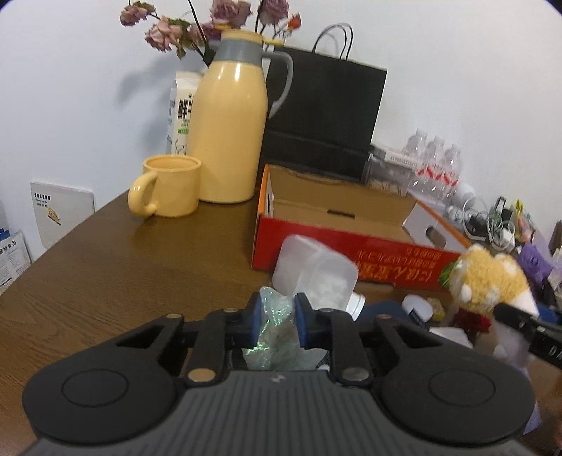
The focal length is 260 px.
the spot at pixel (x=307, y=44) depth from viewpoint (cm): 53.3
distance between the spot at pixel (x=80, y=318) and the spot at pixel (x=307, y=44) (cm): 70.6
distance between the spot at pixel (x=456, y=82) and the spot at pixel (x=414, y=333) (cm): 79.7
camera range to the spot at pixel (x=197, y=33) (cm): 42.2
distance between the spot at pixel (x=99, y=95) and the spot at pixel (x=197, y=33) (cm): 42.6
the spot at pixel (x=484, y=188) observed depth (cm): 66.5
